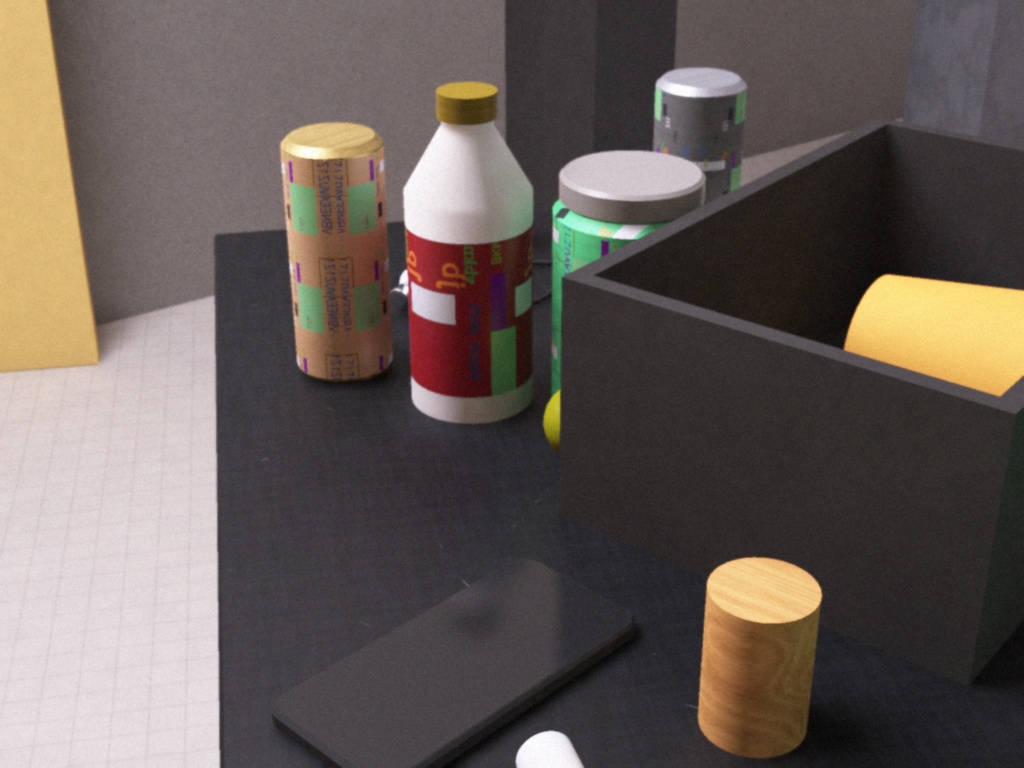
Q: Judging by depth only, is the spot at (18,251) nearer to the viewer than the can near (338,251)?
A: no
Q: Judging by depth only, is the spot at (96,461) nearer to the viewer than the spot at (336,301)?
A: no
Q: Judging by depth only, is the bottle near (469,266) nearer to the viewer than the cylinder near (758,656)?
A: no
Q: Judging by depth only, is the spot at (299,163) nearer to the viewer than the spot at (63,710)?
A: yes
